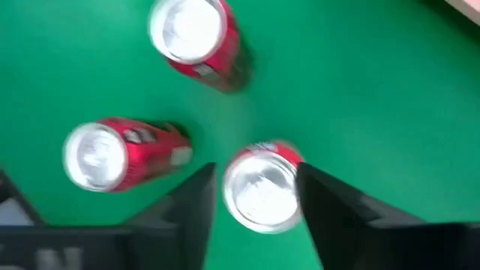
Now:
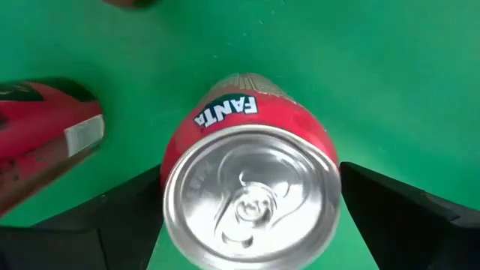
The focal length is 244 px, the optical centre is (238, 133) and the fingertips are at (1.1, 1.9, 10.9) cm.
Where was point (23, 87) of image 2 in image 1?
[164, 124]
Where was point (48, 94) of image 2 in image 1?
[172, 129]
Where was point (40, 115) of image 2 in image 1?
[169, 139]
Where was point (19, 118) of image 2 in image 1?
[162, 138]
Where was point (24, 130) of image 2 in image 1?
[162, 144]
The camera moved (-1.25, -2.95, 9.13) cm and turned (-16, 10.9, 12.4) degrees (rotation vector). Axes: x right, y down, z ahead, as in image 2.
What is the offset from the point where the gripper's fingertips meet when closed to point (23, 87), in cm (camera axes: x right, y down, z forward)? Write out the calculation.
Same point in image 1: (164, 124)
Lens distortion: small
Corrected for the turn = (164, 124) rotated by (16, -10.9, -12.4) degrees = (97, 74)
Shift in x = 97 - 23 = 74 px
Pixels from centre = 97 - 238 = -141 px
Depth = (focal length * move right - pixels from centre * move ahead) / shift = (244 * (-1.25) - (-141) * 9.13) / 74 = (-305 - (-1287.33)) / 74 = 982.33 / 74 = 13.3 cm
Right of the camera: about -11.9 cm
Down from the camera: about -2.6 cm
Offset = (right, down, depth) - fingertips = (-11.9, -2.6, 13.3) - (1.1, 1.9, 10.9) = (-13.0, -4.5, 2.4) cm
Between the fingers? no
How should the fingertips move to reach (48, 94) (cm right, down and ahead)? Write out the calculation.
Same point in image 1: (172, 129)
Lens distortion: small
Corrected for the turn = (172, 129) rotated by (16, -10.9, -12.4) degrees = (108, 78)
Shift in x = 108 - 48 = 60 px
Pixels from centre = 108 - 238 = -130 px
Depth = (focal length * move right - pixels from centre * move ahead) / shift = (244 * (-1.25) - (-130) * 9.13) / 60 = (-305 - (-1186.9)) / 60 = 881.9 / 60 = 14.7 cm
Right of the camera: about -11.6 cm
Down from the camera: about -2.4 cm
Offset = (right, down, depth) - fingertips = (-11.6, -2.4, 14.7) - (1.1, 1.9, 10.9) = (-12.7, -4.3, 3.8) cm
Between the fingers? no
